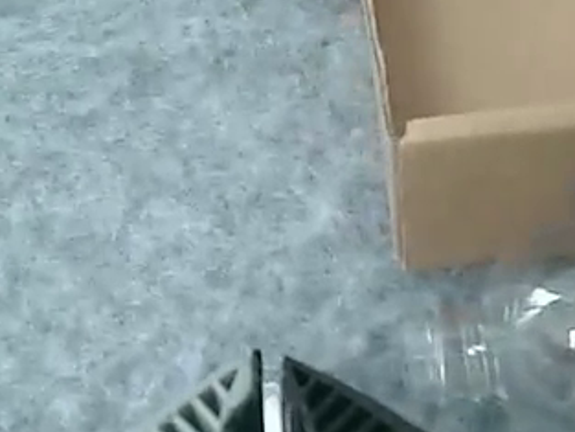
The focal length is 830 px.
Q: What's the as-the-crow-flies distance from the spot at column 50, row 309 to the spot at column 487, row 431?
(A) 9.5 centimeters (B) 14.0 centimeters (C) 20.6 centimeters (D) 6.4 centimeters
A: A
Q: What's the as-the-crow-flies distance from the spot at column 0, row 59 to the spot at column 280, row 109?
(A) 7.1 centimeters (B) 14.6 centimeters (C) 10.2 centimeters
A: A
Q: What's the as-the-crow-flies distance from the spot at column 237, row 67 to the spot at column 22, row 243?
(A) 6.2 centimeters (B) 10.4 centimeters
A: A
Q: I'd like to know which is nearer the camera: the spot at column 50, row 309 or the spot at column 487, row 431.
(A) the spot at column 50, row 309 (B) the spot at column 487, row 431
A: B
